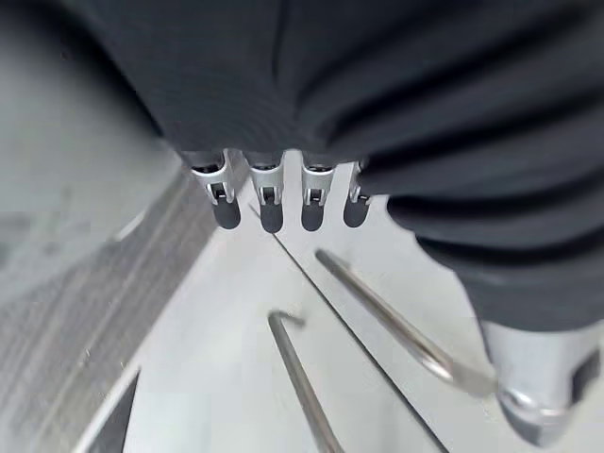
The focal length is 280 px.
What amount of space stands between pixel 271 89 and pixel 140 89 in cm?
3.0

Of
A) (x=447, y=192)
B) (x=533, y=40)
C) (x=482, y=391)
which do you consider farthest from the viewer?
(x=482, y=391)

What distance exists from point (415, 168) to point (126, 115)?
7.3 cm

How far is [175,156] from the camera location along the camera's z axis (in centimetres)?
10.2

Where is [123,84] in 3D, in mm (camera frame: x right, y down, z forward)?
(-43, -34, 65)

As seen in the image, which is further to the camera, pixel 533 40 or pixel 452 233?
pixel 452 233

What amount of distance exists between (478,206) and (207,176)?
0.102 metres

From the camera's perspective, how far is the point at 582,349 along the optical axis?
8.3 centimetres

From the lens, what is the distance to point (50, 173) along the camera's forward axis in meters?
0.068

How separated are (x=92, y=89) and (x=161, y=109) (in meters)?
0.014

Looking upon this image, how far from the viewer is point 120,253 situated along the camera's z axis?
603mm

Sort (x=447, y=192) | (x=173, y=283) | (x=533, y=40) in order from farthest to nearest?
(x=173, y=283)
(x=447, y=192)
(x=533, y=40)

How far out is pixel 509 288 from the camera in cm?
7.3

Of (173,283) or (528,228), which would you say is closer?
(528,228)

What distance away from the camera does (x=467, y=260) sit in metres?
0.074

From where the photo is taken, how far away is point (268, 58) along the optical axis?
2.22 inches

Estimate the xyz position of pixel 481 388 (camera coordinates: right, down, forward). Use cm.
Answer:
(8.6, 7.8, 14.5)

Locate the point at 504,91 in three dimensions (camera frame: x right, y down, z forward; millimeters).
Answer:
(32, -24, 48)

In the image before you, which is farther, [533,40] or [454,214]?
[454,214]

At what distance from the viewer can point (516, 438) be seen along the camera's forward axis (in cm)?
12.6

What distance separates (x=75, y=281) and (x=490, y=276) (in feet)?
2.505

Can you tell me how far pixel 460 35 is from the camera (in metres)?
0.045

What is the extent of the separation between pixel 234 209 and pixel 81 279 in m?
0.647
